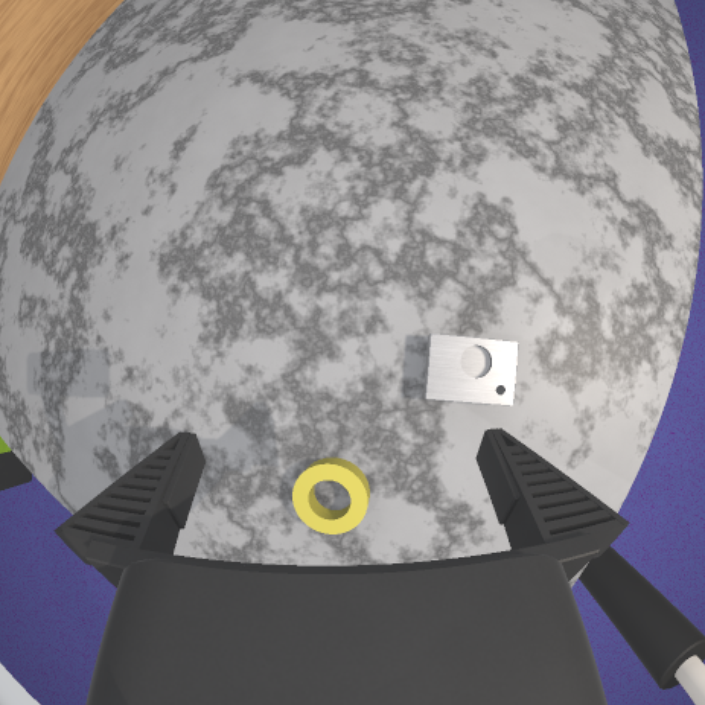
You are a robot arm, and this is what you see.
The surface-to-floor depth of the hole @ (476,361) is 5 mm.
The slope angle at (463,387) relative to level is 0°.
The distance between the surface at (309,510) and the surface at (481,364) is 164 mm.
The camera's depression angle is 82°.
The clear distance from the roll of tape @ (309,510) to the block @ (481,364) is 73 mm.
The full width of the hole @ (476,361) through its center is 22 mm.
